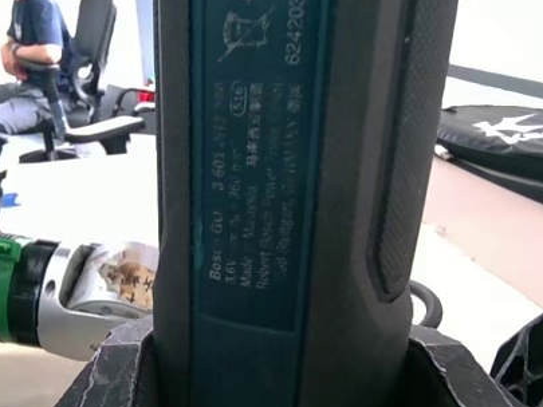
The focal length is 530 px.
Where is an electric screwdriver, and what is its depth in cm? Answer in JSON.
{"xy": [303, 62], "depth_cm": 5.7}
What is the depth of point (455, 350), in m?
0.076
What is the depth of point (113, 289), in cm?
24.6
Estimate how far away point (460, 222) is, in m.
0.508
